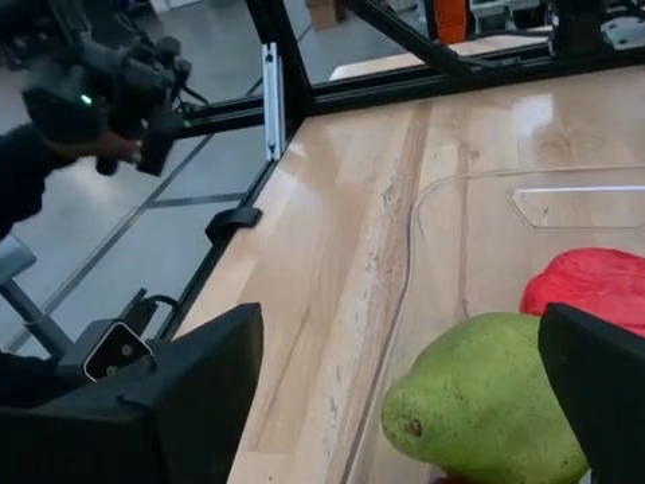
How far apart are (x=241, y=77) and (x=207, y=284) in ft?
10.775

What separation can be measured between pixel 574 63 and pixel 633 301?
412mm

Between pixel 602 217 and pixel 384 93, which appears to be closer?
pixel 602 217

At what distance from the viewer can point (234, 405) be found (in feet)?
0.290

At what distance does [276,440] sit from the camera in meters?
0.260

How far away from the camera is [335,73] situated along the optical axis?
27.60 inches

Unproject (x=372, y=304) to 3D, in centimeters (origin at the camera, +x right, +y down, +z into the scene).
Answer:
(3.7, 4.6, 31.6)

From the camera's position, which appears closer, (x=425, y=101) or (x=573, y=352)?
(x=573, y=352)

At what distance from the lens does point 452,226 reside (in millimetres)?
354

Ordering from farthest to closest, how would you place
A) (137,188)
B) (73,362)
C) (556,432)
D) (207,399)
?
(137,188)
(73,362)
(556,432)
(207,399)

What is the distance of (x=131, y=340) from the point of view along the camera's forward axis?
1.050 ft

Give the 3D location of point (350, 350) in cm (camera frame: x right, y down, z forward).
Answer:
(1.9, 7.3, 29.3)

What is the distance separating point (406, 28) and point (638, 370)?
0.516m

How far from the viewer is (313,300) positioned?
1.112ft

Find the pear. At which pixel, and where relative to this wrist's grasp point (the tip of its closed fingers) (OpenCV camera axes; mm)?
(489,395), offset (40, 36, 42)

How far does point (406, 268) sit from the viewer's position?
0.334 m

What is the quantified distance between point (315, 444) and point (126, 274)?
6.660 feet

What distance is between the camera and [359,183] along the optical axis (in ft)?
1.459
